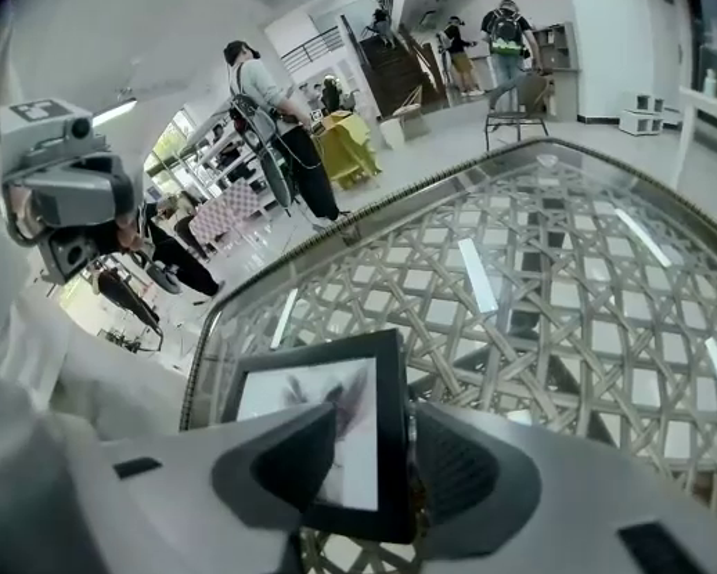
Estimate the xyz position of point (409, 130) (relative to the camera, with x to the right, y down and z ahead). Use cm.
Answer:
(71.5, -234.5, 268.1)

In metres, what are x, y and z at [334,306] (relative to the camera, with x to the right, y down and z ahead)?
(-0.024, 0.019, 0.204)

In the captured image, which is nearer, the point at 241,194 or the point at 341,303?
the point at 341,303

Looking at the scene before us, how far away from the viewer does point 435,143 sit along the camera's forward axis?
226.3cm

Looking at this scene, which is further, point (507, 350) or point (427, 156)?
point (427, 156)

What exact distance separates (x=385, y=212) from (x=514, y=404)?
0.245 metres

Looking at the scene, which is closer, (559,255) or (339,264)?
(559,255)

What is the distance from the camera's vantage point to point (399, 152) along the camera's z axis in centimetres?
246.9

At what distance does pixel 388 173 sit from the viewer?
211.9 centimetres

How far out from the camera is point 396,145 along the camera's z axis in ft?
8.865

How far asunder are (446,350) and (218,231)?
327.0 centimetres

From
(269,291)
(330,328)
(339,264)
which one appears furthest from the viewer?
(269,291)

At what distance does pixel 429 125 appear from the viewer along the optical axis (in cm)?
264.0

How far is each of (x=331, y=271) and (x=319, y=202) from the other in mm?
1510

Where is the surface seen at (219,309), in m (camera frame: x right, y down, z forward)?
(-0.226, 0.033, 0.306)

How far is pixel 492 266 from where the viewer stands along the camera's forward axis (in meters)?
0.151

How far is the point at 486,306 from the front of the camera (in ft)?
0.436

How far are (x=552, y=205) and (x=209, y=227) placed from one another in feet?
10.841

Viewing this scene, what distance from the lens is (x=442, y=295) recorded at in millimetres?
156

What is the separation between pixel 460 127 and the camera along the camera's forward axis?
2374 mm

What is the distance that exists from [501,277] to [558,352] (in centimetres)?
6.9

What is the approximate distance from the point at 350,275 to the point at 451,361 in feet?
0.440

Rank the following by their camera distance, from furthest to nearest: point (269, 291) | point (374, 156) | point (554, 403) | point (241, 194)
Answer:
1. point (241, 194)
2. point (374, 156)
3. point (269, 291)
4. point (554, 403)
